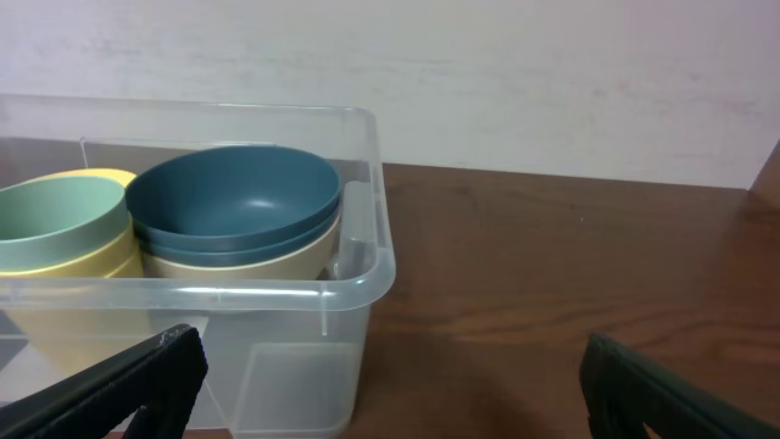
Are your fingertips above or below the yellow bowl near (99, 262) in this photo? below
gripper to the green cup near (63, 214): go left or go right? left
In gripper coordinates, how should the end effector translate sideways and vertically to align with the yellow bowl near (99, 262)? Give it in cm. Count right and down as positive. -16.2, 4.3
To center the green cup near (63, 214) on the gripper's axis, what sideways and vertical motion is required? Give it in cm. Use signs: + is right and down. -20.1, 2.7
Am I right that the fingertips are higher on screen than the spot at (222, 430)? yes
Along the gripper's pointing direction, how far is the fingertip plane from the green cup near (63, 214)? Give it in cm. 14.9
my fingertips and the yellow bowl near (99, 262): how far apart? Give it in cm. 20.4
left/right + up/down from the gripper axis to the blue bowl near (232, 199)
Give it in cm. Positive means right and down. -15.0, 7.0
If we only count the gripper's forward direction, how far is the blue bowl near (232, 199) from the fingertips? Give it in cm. 27.8
